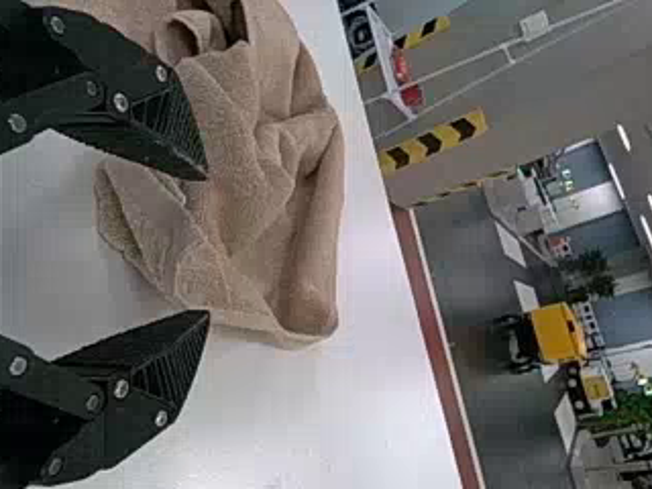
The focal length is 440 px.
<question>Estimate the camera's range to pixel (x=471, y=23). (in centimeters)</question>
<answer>From the lens, pixel (x=471, y=23) is about 224.4 centimeters away.</answer>
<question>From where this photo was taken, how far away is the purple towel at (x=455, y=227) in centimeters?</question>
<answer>I don't see any purple towel in this image.</answer>
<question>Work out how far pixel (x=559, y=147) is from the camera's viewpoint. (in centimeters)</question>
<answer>Along the camera's viewing axis, pixel (x=559, y=147) is 257.3 centimeters out.</answer>
